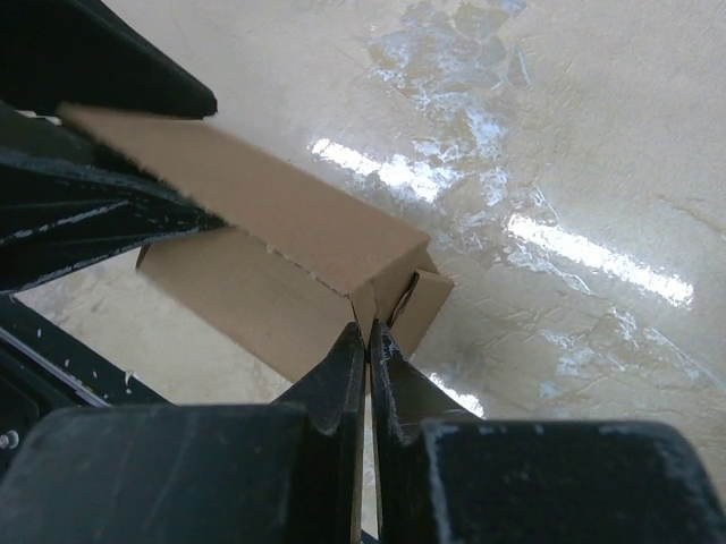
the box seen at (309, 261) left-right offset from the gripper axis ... 15 millimetres to the left
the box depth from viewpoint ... 118 millimetres
